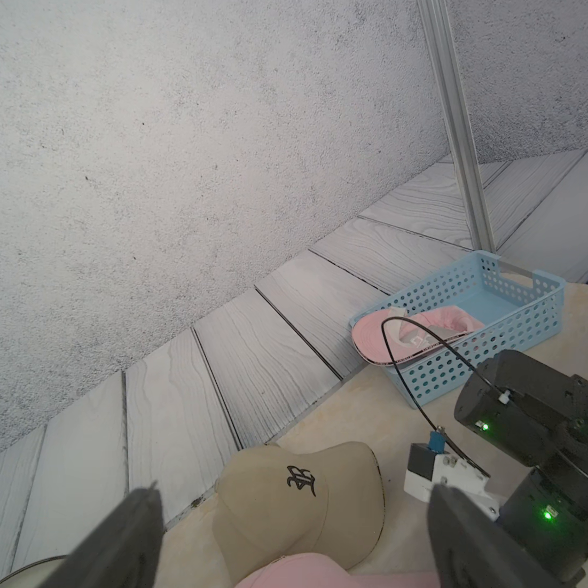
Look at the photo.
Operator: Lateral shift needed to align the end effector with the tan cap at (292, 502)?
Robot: I'd say 11 mm right.
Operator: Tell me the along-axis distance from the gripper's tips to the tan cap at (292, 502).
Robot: Looks like 216 mm.
